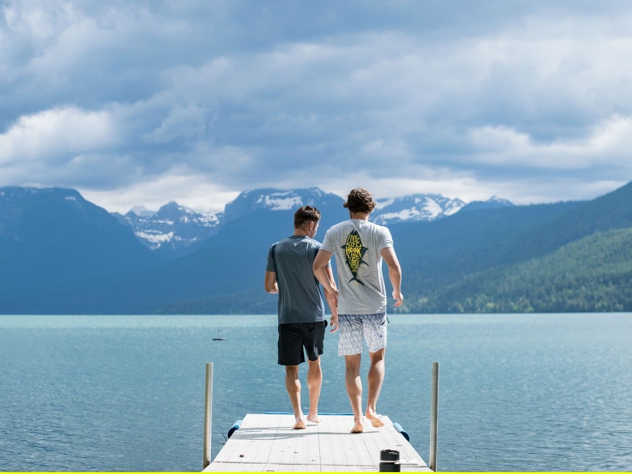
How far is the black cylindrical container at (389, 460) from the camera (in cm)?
795.3
